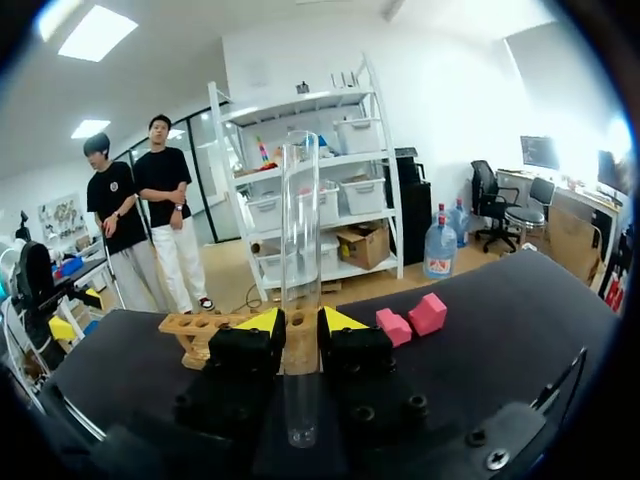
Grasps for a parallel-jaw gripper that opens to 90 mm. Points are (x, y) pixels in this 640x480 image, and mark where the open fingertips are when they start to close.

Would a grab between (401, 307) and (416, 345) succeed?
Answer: No

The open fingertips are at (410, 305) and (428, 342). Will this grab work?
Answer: Yes

